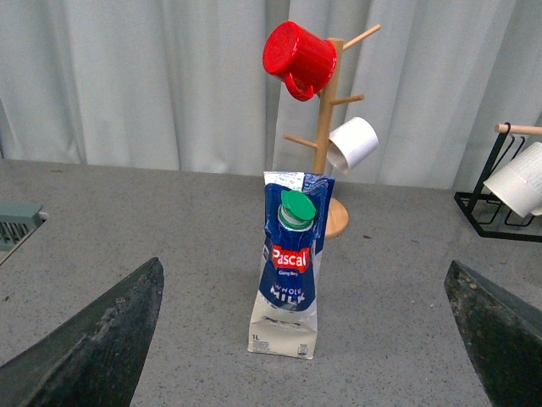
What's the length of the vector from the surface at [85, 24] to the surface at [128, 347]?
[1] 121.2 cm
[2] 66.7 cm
[2] 66.7 cm

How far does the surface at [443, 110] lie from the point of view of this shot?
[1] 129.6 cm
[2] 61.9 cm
[2] 61.9 cm

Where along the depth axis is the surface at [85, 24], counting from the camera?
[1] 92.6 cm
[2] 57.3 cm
[2] 57.3 cm

